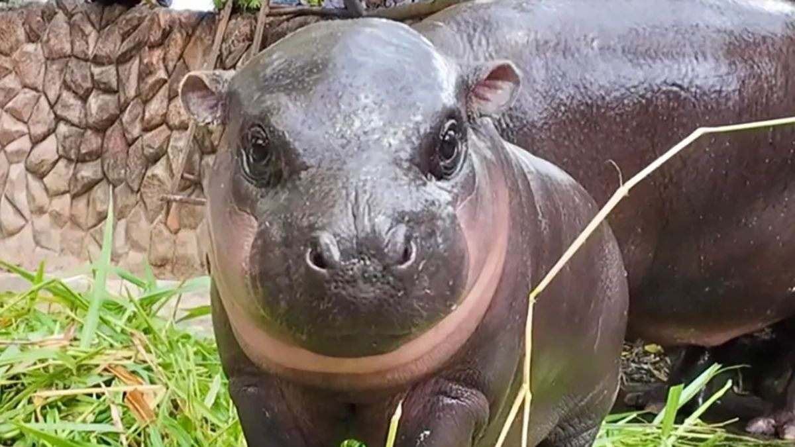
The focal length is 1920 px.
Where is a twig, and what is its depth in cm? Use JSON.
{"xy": [97, 390], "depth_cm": 166.8}
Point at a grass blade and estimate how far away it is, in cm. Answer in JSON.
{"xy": [99, 280], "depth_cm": 176.7}
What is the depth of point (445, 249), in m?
1.13
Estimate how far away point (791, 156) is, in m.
2.07
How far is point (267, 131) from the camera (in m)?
1.16
